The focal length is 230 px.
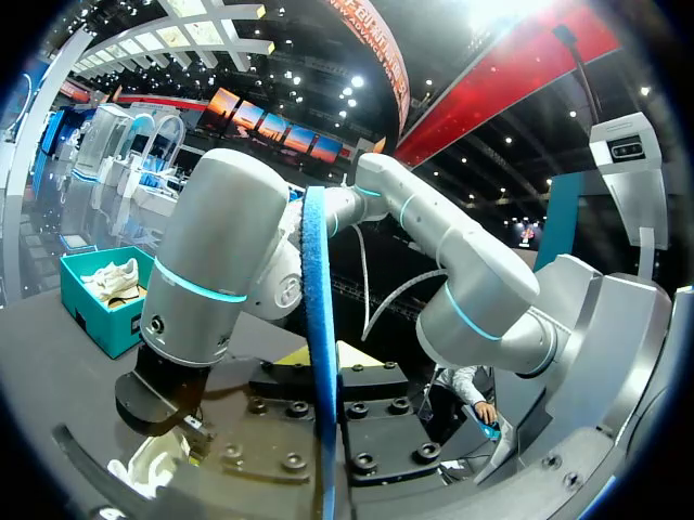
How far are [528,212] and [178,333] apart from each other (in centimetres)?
777.8

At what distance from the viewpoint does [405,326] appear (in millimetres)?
2485

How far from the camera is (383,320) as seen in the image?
2.45 metres

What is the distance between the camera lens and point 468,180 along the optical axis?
221.45 inches

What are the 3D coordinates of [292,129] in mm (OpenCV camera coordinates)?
(-1327, -3677, 5662)

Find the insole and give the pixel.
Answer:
(317,326)

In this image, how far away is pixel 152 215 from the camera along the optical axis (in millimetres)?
3311

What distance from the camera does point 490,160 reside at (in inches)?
174.63

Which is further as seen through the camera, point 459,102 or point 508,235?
point 508,235

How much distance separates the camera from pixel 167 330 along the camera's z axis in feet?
0.45

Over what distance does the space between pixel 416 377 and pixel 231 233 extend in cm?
286.2

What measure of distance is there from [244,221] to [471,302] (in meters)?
0.26

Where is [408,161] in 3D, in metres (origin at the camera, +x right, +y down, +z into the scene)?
(1.772, -2.501, 5.334)

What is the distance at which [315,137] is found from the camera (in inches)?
228.89

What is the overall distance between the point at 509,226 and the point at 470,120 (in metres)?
4.59

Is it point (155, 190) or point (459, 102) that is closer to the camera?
point (459, 102)

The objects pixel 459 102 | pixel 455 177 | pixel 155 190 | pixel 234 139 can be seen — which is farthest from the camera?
pixel 455 177

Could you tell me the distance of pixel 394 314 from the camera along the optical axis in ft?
8.05
